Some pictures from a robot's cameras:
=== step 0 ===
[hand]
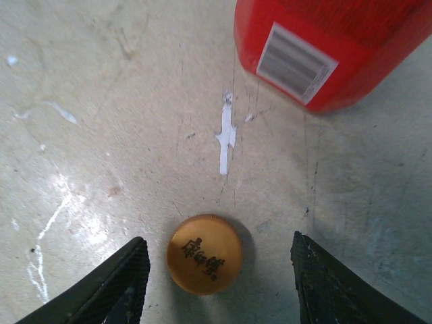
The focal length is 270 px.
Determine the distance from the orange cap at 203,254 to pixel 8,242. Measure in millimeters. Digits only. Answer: 85
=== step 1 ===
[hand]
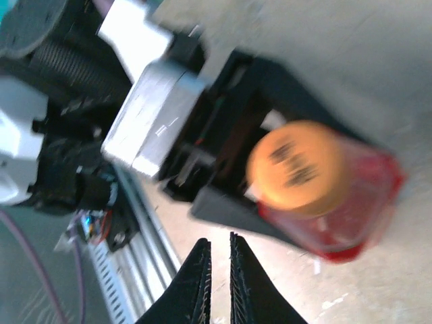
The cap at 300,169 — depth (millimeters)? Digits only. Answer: 81
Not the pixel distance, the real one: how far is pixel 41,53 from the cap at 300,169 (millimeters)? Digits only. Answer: 144
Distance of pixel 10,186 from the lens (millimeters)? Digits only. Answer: 323
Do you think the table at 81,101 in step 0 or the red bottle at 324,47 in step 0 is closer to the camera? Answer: red bottle
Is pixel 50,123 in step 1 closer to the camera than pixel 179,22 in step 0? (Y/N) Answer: N
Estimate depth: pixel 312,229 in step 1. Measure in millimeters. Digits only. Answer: 117
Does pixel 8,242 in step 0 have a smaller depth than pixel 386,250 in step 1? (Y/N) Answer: Y
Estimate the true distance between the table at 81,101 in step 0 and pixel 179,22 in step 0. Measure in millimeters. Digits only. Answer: 61
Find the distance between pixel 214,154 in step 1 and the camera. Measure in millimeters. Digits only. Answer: 150
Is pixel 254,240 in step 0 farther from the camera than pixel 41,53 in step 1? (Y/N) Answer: N
